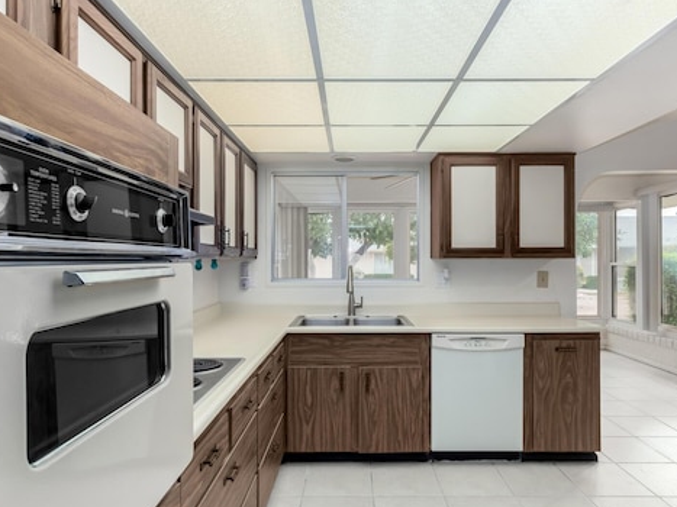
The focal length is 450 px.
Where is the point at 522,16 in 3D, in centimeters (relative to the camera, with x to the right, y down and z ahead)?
(60, -77, 144)

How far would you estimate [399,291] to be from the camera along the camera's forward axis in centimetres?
360

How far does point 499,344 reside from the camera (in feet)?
9.31

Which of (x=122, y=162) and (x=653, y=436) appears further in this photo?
(x=653, y=436)

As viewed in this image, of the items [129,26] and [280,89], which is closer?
[129,26]

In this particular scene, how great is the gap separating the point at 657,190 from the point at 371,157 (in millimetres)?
3840

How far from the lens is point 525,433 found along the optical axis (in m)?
2.82

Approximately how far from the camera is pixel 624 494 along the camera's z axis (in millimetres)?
2418

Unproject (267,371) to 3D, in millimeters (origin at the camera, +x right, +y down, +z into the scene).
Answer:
(-359, 600, 2272)

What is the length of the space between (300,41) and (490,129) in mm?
1488

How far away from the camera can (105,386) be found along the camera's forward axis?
64cm

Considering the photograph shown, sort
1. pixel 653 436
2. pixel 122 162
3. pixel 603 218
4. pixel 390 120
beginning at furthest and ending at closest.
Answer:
pixel 603 218, pixel 653 436, pixel 390 120, pixel 122 162

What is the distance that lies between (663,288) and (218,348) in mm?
5266

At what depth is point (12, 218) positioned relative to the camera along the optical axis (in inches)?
17.7

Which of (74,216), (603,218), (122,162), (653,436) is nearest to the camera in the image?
(74,216)

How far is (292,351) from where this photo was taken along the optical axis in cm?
285

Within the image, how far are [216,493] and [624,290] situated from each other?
238 inches

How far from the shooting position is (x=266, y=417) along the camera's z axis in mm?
2214

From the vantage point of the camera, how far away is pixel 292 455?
2.89 meters

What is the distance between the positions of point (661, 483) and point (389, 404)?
64.1 inches

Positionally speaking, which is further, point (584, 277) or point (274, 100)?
point (584, 277)

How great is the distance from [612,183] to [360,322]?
403 cm

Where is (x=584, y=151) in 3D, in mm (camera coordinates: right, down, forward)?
(1846, -766, 3293)
